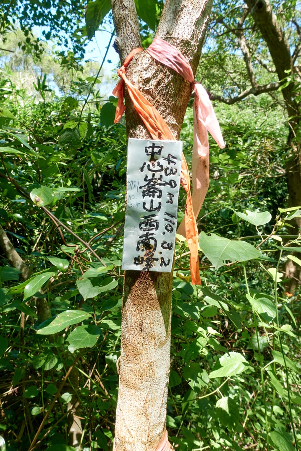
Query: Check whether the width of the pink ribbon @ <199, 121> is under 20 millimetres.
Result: nope
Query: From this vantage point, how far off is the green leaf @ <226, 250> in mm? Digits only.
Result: 646
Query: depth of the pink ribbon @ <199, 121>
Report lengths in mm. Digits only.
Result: 773
